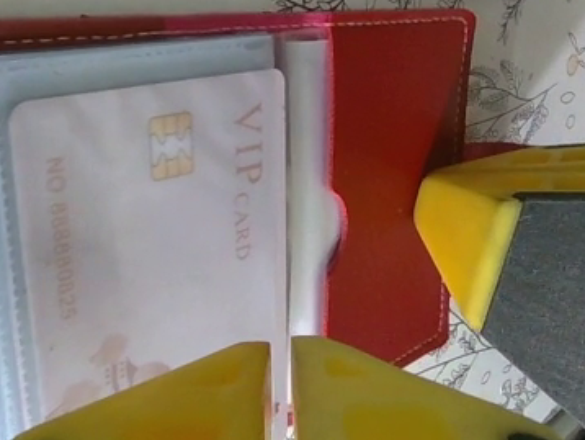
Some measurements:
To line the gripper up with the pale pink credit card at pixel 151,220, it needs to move 2.3 centimetres to the left.
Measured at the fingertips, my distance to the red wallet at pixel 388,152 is 8.3 centimetres.
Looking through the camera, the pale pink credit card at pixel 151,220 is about 11.2 centimetres away.
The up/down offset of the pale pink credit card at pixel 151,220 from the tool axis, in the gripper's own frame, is 1.0 centimetres up.
